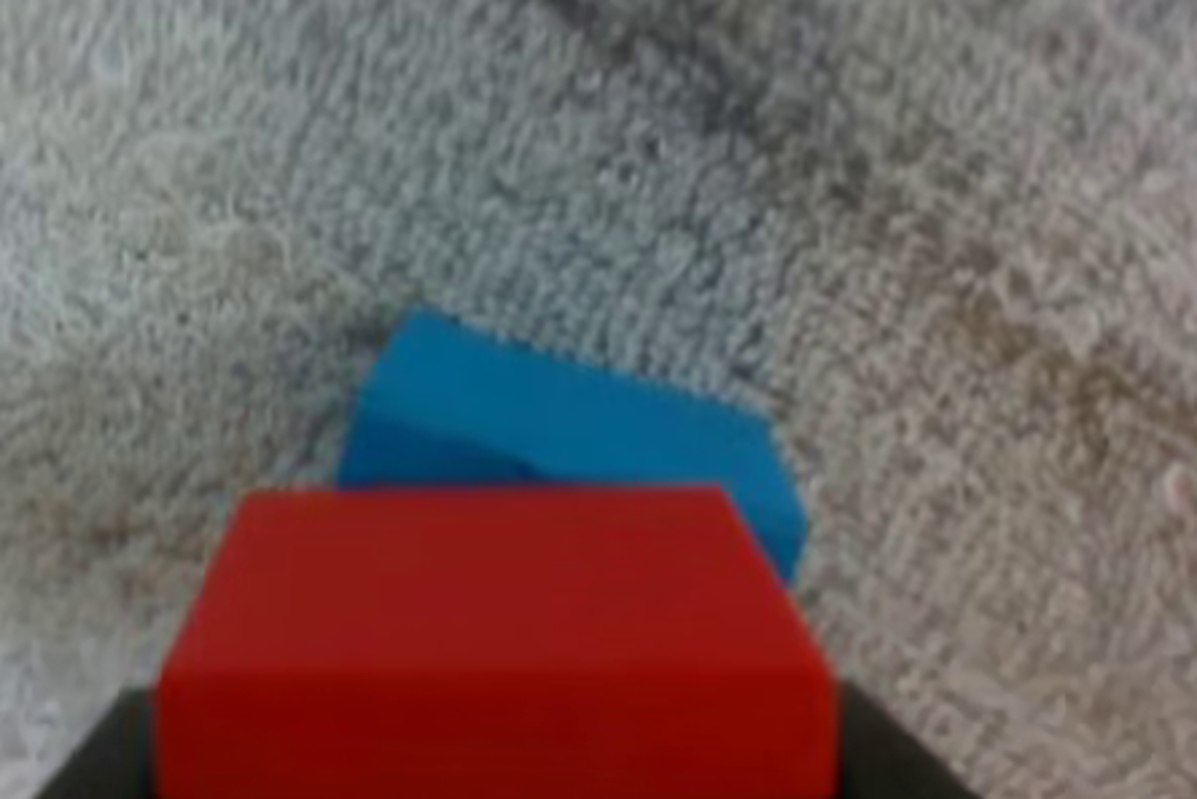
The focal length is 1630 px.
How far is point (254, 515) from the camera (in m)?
0.137
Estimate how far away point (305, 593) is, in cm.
11.7
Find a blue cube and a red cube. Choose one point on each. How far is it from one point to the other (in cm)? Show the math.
Blue cube: pixel (566, 437), depth ≈ 15.1 cm
Red cube: pixel (498, 776), depth ≈ 10.2 cm
Gap in the image plane ≈ 2.3 cm
Depth gap = 15.1 − 10.2 = 4.9 cm
Total distance = √(gap in the image plane² + depth gap²) = √(2.3² + 4.9²) = 5.4 cm
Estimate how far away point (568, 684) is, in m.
0.102
